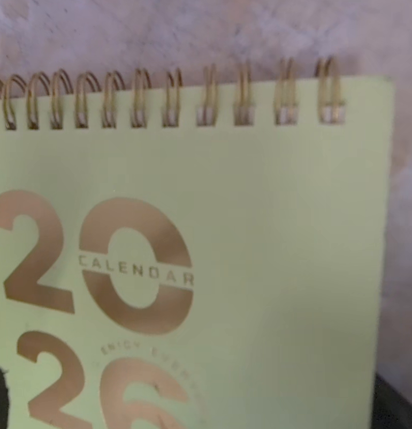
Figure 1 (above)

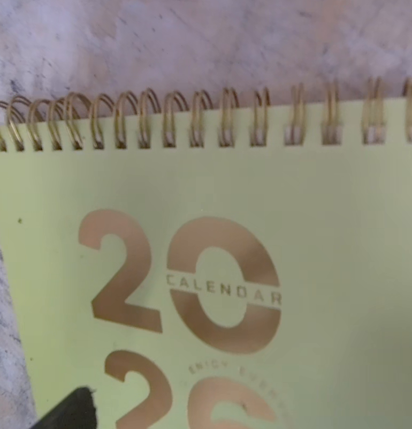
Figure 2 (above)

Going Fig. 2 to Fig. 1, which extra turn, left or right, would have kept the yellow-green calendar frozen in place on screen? left
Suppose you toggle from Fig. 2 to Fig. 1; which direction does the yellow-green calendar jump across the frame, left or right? left
